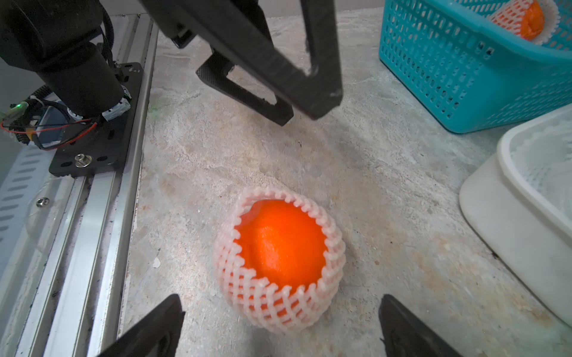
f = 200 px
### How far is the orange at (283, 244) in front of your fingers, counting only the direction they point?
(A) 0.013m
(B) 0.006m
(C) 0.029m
C

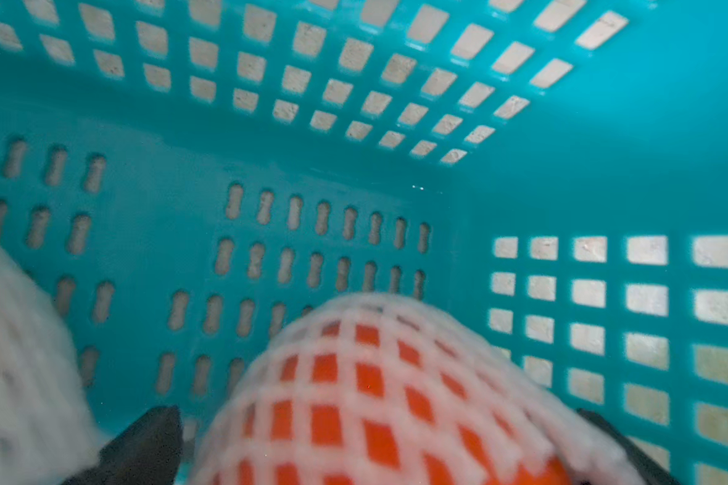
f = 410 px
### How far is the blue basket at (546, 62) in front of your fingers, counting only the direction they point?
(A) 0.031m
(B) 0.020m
A

